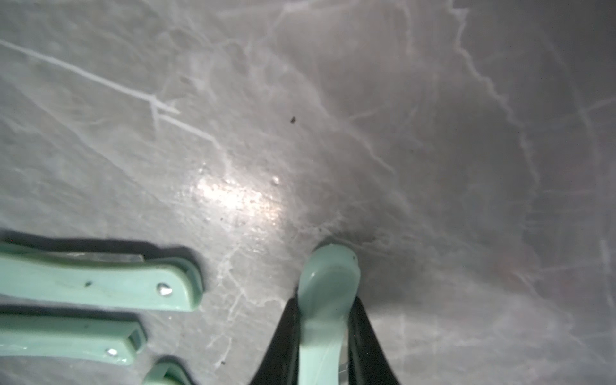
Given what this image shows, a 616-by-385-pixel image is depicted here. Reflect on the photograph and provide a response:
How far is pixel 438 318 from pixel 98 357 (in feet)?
0.54

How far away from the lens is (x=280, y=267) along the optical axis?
91 millimetres

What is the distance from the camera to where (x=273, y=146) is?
73mm

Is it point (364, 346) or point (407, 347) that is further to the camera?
point (407, 347)

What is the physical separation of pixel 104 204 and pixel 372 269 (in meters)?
0.11

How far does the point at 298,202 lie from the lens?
80 mm

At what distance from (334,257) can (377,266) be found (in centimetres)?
2.0

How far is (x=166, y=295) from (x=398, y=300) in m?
0.10

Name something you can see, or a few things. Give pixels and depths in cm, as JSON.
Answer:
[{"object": "mint knife", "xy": [328, 292], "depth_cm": 8.2}]

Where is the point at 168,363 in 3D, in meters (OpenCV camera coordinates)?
(-0.081, 0.089, 0.117)

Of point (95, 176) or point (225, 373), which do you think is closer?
point (95, 176)

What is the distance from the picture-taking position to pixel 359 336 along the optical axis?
0.07 m

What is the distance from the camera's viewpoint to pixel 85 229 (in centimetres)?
9.1

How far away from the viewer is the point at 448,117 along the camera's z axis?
2.63 inches

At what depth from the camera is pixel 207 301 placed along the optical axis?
10.1 cm

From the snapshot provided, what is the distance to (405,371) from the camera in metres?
0.11

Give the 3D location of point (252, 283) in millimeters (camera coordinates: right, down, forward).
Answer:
(-28, 39, 95)
